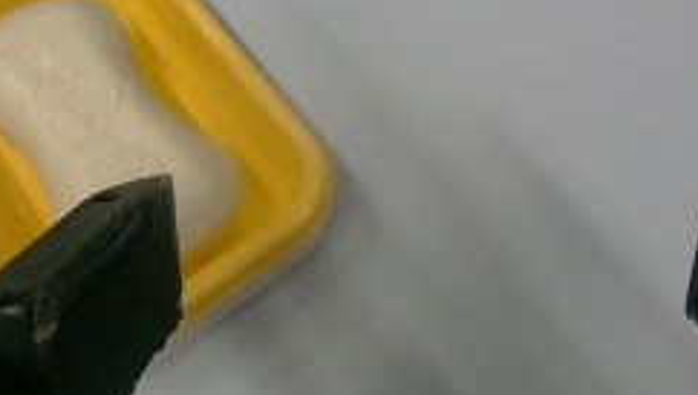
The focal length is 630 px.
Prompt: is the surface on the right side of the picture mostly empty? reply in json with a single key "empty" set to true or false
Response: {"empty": true}

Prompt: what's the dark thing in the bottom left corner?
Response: a gripper finger

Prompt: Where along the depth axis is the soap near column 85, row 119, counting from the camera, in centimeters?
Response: 16.9 centimeters

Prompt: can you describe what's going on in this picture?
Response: a white bar of soap sits in a yellow dish at the upper left, on a plain light grey surface. dark gripper fingers show at the lower left and at the right edge. the rest of the surface is empty, with some soft shadows, and the photo is a bit blurry.

